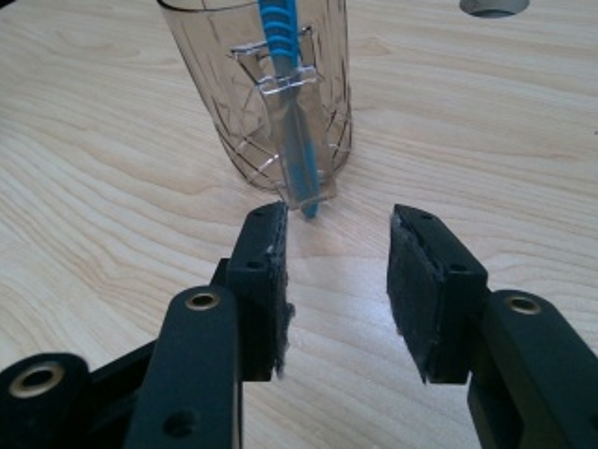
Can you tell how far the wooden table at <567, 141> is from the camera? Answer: 208 mm.
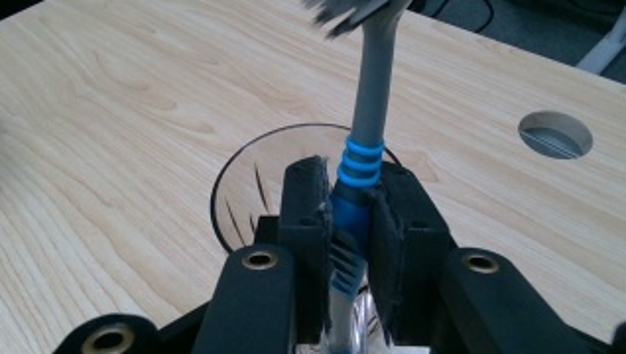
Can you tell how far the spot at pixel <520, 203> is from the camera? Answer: 275 mm.
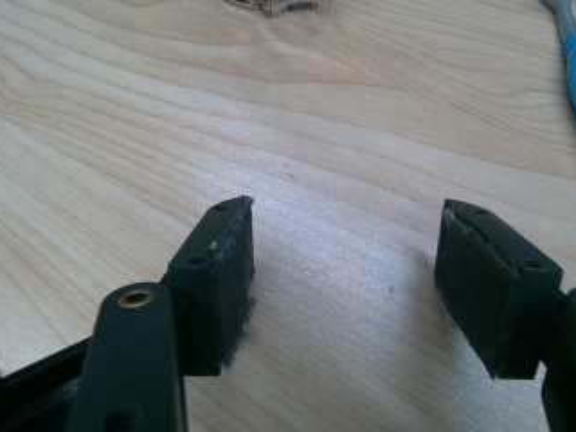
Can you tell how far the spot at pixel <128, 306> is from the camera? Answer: 64 mm.
